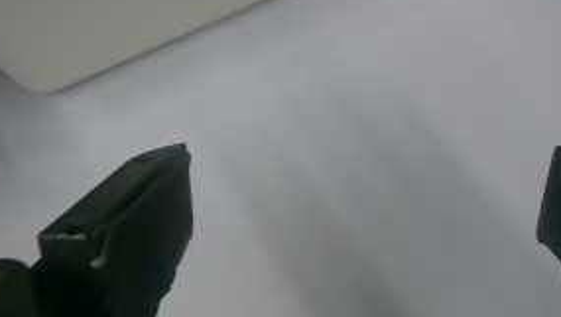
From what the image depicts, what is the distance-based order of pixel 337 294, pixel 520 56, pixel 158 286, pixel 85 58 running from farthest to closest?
pixel 520 56 > pixel 85 58 > pixel 337 294 > pixel 158 286

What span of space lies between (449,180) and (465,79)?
74mm

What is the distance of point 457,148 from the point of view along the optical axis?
9.84 inches

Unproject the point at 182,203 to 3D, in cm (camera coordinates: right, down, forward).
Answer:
(-1.9, 0.9, 8.7)

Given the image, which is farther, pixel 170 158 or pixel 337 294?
pixel 337 294

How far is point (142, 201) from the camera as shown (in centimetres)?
7.4

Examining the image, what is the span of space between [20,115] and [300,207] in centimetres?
17.7

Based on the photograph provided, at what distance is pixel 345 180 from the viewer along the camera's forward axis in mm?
245

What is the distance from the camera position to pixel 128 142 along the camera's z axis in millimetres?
260

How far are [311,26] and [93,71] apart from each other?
14.1 cm

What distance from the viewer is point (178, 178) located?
0.085 metres

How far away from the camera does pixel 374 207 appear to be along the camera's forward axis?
238 mm

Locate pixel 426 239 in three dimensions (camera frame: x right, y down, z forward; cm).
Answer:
(8.0, 4.4, 22.9)

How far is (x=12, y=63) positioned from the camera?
236 millimetres

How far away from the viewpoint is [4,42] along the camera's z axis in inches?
8.66

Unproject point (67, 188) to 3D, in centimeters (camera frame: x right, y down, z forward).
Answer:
(-11.7, 1.6, 25.0)

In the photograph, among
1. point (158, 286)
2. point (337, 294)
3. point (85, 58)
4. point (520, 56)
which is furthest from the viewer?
point (520, 56)

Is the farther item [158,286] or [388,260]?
[388,260]

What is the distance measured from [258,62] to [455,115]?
0.428 ft

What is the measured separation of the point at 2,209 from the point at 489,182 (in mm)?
272

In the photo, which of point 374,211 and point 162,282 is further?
point 374,211

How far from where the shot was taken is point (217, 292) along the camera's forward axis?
0.224m

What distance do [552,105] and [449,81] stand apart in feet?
0.222
